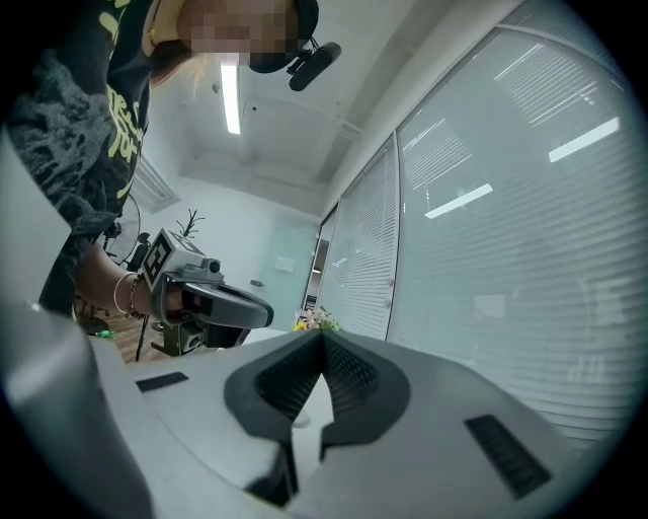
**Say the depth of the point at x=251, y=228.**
8.1 ft

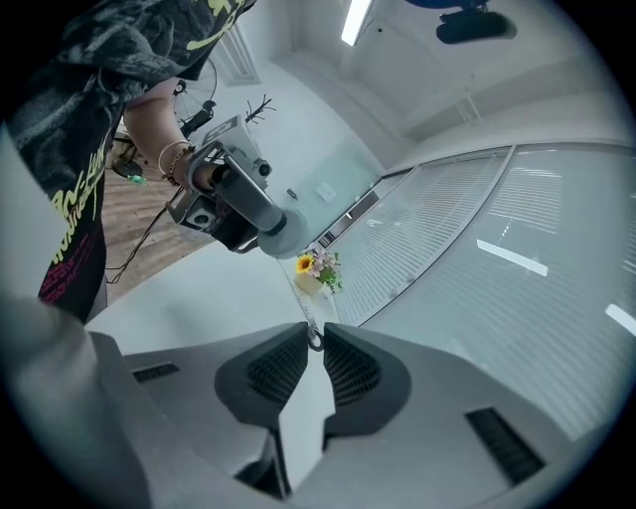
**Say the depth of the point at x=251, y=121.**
6.3 ft

